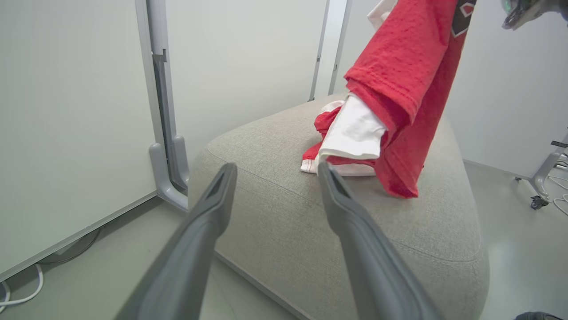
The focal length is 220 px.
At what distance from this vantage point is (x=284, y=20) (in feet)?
3.23

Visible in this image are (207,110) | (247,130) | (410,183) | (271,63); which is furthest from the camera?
(271,63)

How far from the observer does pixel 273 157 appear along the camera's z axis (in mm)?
410

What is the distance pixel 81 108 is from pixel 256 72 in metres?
0.64

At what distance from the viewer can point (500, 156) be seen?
3.770 feet

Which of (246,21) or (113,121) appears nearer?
(113,121)

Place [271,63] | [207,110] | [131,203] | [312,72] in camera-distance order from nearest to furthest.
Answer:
[131,203]
[207,110]
[271,63]
[312,72]

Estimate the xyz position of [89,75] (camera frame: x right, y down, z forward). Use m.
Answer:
(-0.426, -0.174, 0.451)

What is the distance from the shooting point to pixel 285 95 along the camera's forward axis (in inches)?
48.90

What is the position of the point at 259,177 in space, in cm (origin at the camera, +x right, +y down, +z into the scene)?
(-4.4, 4.1, 38.3)

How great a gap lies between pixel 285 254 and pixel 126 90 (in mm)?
545

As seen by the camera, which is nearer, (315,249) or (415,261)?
(415,261)

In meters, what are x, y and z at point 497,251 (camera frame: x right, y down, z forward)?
(0.724, 0.330, 0.696)

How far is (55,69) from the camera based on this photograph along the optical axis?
1.304 ft

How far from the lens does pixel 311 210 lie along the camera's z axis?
0.33 meters

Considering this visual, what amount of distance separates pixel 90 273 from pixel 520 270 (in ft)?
4.05

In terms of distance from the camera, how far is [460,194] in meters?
0.37

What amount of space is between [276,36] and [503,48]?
108.7cm

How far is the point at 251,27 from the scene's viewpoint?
82.5 cm

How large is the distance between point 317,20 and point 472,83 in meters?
0.91

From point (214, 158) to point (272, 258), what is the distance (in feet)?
0.72

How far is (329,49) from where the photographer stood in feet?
4.61

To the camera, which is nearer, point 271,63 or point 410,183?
point 410,183
